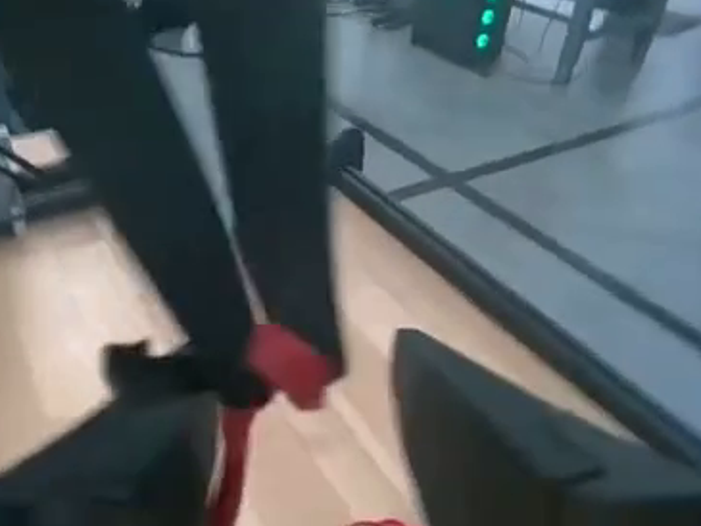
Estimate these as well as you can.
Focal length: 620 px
In the real scene, the spot at pixel (431, 411) and the spot at pixel (525, 267) are separated by 2076mm, point to point.
By my estimate, the spot at pixel (655, 23) is 3733mm from the camera.
From the lens, the spot at pixel (431, 411) is about 95mm away.
The image puts the spot at pixel (525, 331) at a depth of 491mm.
The spot at pixel (525, 331) and the spot at pixel (655, 23) are 3833mm apart.
